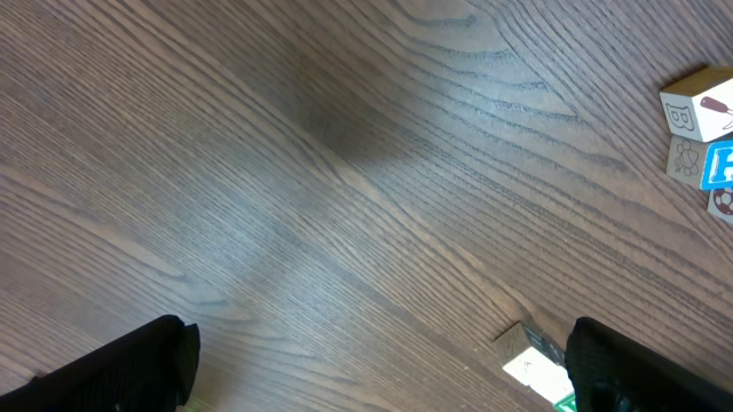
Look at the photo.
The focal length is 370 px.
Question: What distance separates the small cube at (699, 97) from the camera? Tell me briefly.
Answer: Somewhere near 20.6 centimetres.

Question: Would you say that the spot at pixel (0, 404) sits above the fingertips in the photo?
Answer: No.

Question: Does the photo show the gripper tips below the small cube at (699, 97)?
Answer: Yes.

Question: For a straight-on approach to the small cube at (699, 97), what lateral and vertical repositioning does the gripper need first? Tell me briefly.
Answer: Just 18.6 centimetres to the right and 3.6 centimetres up.

